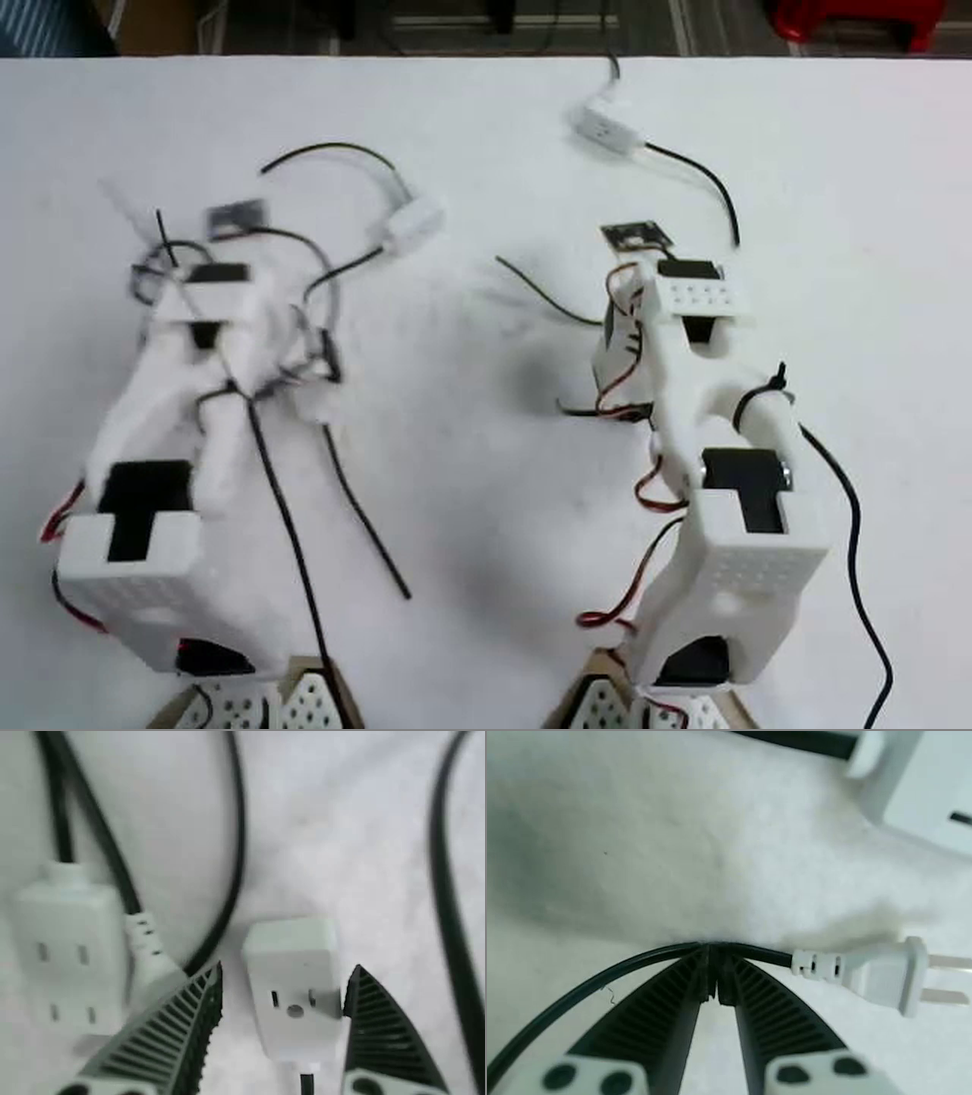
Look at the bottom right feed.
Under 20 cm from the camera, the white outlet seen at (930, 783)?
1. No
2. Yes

2

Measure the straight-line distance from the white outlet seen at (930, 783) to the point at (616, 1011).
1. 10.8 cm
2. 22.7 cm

1

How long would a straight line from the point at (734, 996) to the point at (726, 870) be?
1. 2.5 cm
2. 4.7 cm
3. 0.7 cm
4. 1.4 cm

2

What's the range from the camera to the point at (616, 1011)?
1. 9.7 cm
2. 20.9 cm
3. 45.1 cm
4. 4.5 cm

1

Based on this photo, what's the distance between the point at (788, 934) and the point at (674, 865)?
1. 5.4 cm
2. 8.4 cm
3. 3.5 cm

1

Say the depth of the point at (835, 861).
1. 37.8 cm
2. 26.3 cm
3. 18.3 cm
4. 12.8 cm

4

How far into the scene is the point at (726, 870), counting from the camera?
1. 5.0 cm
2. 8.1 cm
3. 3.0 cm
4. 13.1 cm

4

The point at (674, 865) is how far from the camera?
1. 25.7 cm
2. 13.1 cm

2

